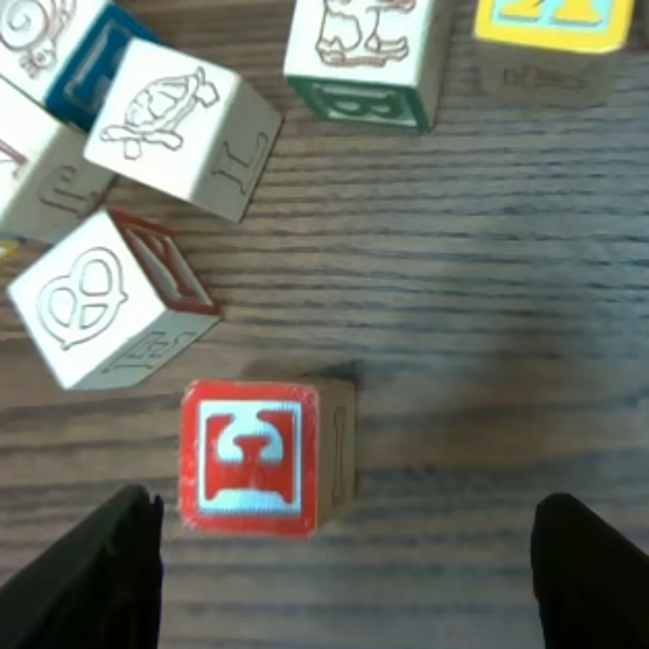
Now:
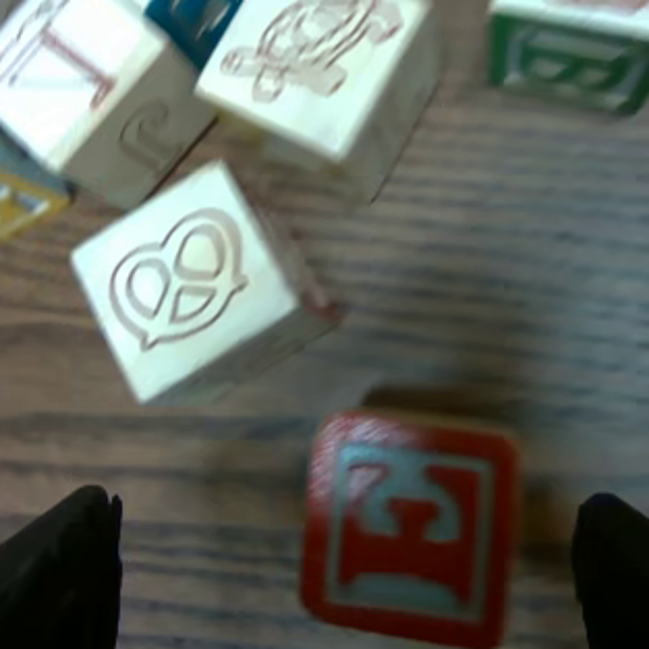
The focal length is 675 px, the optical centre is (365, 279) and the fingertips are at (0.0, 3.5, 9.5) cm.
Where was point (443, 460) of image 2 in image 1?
[270, 405]
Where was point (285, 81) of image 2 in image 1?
[144, 145]
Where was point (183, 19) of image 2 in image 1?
[78, 100]
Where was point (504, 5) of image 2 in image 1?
[289, 72]
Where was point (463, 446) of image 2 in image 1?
[284, 394]
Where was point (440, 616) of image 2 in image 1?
[274, 514]
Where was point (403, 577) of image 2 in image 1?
[247, 490]
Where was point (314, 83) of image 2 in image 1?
[163, 145]
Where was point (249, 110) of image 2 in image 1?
[121, 170]
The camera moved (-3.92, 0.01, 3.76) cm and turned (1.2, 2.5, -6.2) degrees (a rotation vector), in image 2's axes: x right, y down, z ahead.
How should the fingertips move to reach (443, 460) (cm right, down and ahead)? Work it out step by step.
In image 1: (270, 405)
Lens distortion: small
Without the rotation = (270, 405) rotated by (-1.2, -2.5, 6.2) degrees = (225, 408)
Disparity in x = 225 - 443 = -218 px
Pixels from centre = 225 - 365 = -140 px
Depth = (focal length * move right - pixels from centre * move ahead) / disparity = (675 * (-3.92) - (-140) * 3.76) / (-218) = (-2646 - (-526.4)) / (-218) = -2119.6 / (-218) = 9.7 cm
Right of the camera = (x - centre x) * depth / focal length = (443 - 365) * 9.7 / 675 = 1.1 cm
Down from the camera = (y - centre y) * depth / focal length = (460 - 279) * 9.7 / 675 = 2.6 cm
Offset = (right, down, depth) - fingertips = (1.1, 2.6, 9.7) - (0.0, 3.5, 9.5) = (1.1, -0.9, 0.2) cm
Between the fingers? maybe
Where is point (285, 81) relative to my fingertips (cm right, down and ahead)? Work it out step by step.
In image 1: (144, 145)
Lens distortion: small
Without the rotation = (144, 145) rotated by (-1.2, -2.5, 6.2) degrees = (127, 133)
Disparity in x = 127 - 285 = -158 px
Pixels from centre = 127 - 365 = -238 px
Depth = (focal length * move right - pixels from centre * move ahead) / disparity = (675 * (-3.92) - (-238) * 3.76) / (-158) = (-2646 - (-894.88)) / (-158) = -1751.12 / (-158) = 11.1 cm
Right of the camera = (x - centre x) * depth / focal length = (285 - 365) * 11.1 / 675 = -1.3 cm
Down from the camera = (y - centre y) * depth / focal length = (81 - 279) * 11.1 / 675 = -3.3 cm
Offset = (right, down, depth) - fingertips = (-1.3, -3.3, 11.1) - (0.0, 3.5, 9.5) = (-1.3, -6.8, 1.6) cm
Between the fingers? no
